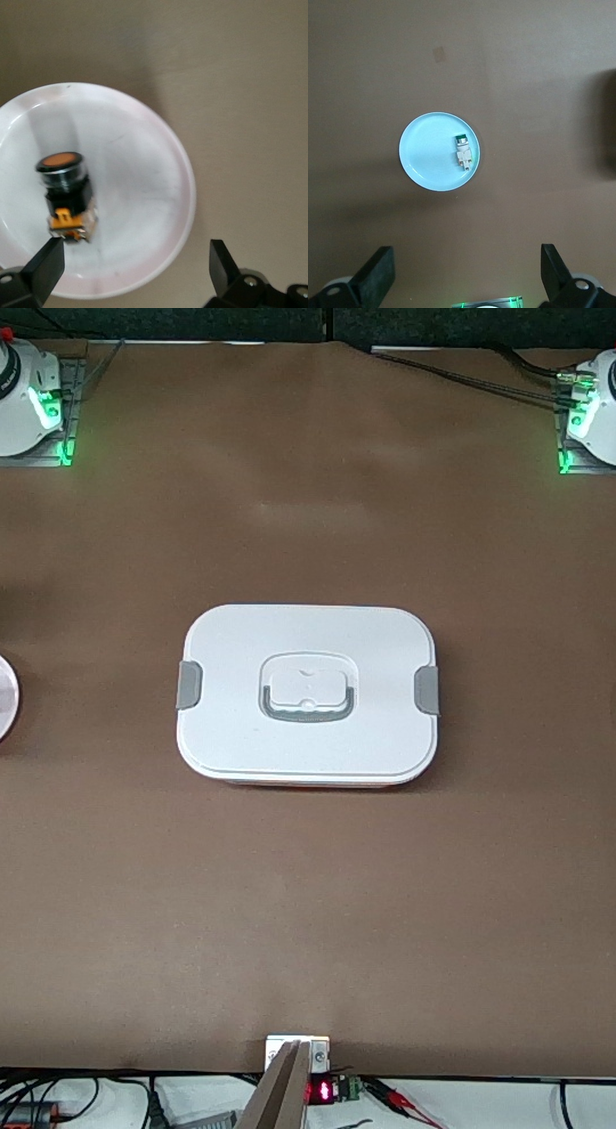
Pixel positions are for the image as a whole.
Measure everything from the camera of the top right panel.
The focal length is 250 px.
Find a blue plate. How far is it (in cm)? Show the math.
Pixel: (421, 161)
Endpoints: (398, 152), (480, 152)
Apparent span = 480 − 398 = 82 px
Physical span ≈ 18.7 cm
Depth = focal length × physical span ÷ apparent span = 250 × 18.7 ÷ 82 = 57.0 cm
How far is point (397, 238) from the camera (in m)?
0.635
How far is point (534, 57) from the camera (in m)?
0.535
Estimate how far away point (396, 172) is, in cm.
59.6
